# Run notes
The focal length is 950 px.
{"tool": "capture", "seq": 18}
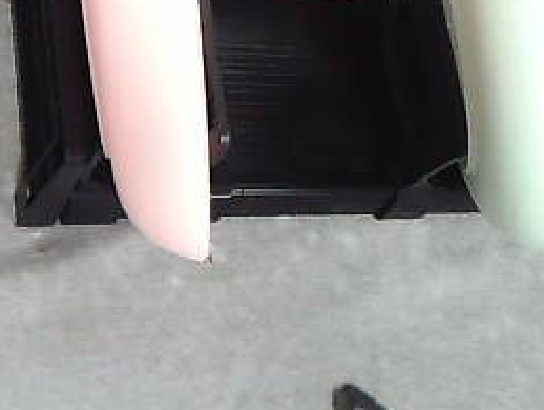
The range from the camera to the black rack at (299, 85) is 45.9 centimeters.
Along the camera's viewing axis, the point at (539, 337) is 48.2 centimeters out.
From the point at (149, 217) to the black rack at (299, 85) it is 18.6 centimeters.
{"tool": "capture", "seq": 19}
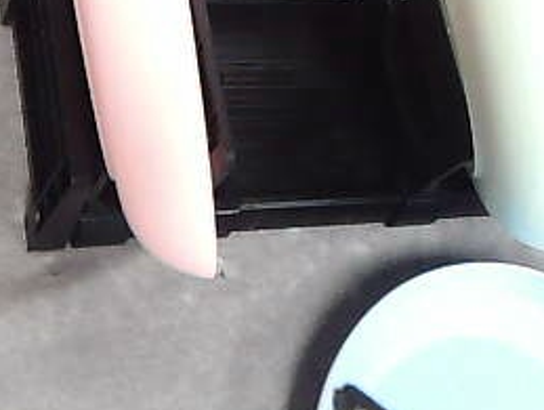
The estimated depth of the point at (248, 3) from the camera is 45.9 centimeters.
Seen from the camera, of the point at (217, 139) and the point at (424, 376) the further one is the point at (424, 376).
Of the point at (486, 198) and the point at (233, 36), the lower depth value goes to the point at (486, 198).
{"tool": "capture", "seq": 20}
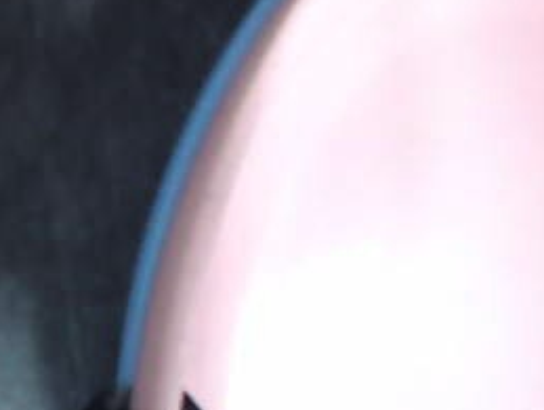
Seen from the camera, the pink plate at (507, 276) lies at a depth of 19.0 centimeters.
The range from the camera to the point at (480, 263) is 18.5 centimeters.
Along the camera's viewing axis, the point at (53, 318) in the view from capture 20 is 14.7 centimeters out.
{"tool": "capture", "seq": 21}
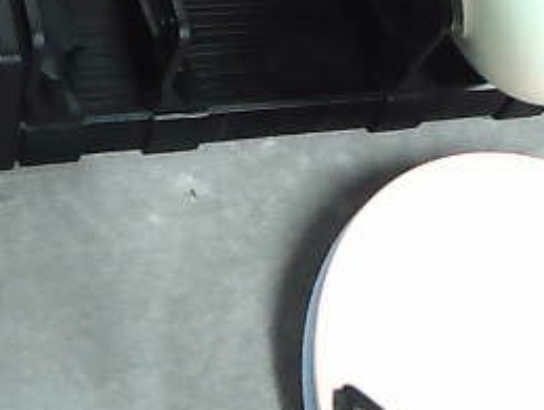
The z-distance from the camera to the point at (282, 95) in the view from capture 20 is 14.2 centimeters.
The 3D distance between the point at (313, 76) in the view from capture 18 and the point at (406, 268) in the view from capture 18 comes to 10.1 centimeters.
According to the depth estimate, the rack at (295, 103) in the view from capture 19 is 45.8 centimeters from the camera.
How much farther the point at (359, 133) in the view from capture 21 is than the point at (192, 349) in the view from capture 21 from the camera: 7.0 centimeters.
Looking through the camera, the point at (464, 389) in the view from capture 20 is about 18.4 centimeters away.
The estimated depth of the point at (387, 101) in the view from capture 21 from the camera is 40.1 centimeters.
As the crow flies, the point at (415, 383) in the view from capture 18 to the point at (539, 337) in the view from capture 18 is 7.6 centimeters.
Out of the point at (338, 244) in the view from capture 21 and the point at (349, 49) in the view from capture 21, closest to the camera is the point at (338, 244) in the view from capture 21.
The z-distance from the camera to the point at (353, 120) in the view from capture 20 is 16.0 centimeters.
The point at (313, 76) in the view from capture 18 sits 46.4 centimeters from the camera.
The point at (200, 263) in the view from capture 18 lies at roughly 41.6 centimeters from the camera.
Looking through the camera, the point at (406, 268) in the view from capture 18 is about 46.2 centimeters away.
